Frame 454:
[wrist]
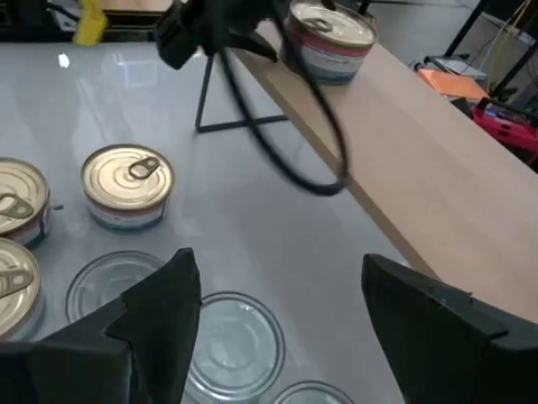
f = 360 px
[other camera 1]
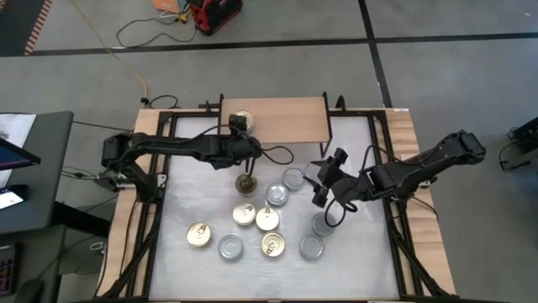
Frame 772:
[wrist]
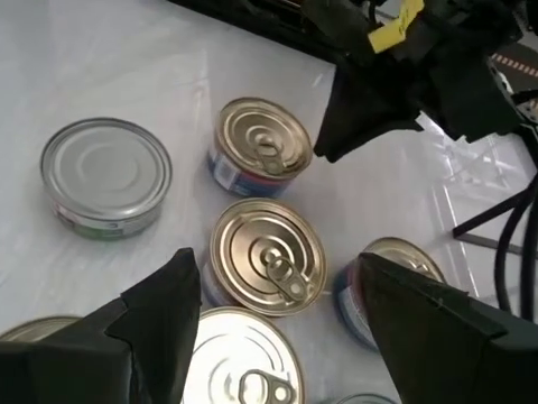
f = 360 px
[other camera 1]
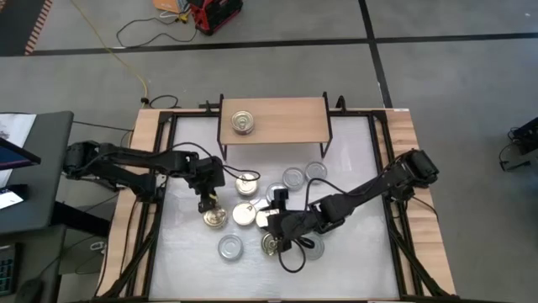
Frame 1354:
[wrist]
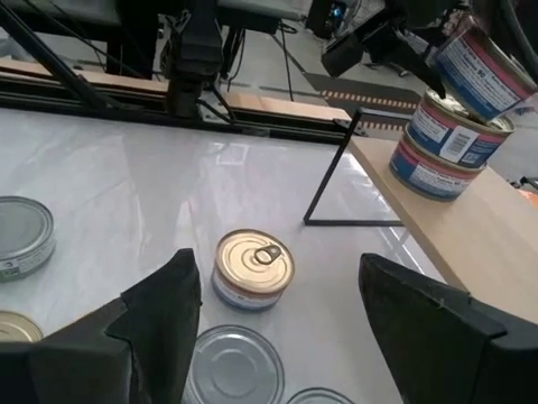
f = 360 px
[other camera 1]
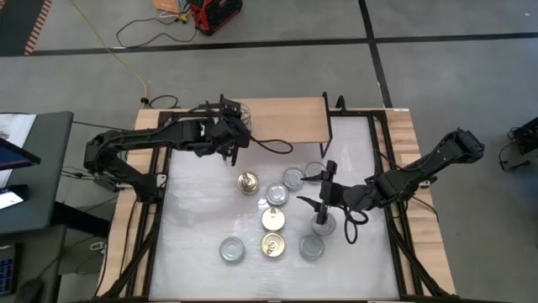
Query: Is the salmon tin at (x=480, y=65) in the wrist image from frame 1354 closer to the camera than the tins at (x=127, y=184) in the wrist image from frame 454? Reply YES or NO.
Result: YES
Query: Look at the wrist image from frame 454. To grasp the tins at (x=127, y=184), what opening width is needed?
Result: about 8.2 cm
